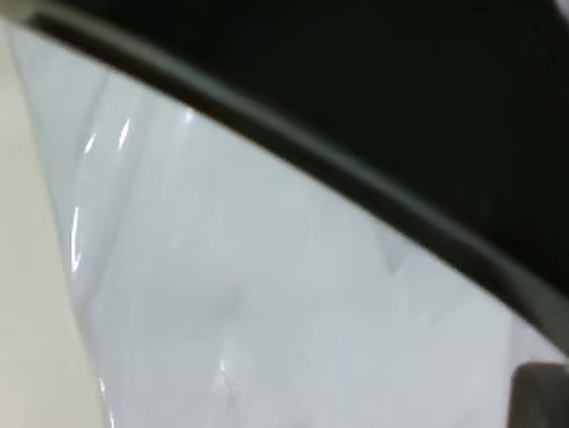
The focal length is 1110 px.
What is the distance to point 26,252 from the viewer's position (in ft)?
1.11

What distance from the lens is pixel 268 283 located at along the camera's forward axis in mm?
280

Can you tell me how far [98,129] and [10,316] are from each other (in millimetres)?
65

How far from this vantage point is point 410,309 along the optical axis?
0.26 m

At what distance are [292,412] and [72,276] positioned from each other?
3.47 inches

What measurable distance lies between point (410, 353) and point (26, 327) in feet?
0.43

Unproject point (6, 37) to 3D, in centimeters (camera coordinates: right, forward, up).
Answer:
(-9.1, 35.7, 5.8)

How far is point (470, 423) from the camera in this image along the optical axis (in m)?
0.24

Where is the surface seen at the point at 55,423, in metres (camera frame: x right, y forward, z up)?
(-0.065, 0.321, -0.060)

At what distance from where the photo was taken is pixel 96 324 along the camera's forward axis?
0.32 meters

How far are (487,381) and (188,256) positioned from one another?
0.09 metres

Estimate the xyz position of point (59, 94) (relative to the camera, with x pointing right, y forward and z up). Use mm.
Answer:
(-69, 338, 37)

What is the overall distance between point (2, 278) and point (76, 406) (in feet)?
0.17

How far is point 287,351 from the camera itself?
0.899 ft

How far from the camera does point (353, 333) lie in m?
0.26

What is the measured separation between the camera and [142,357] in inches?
11.97

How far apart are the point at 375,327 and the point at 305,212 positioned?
0.113ft

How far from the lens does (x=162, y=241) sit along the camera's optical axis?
0.30 m
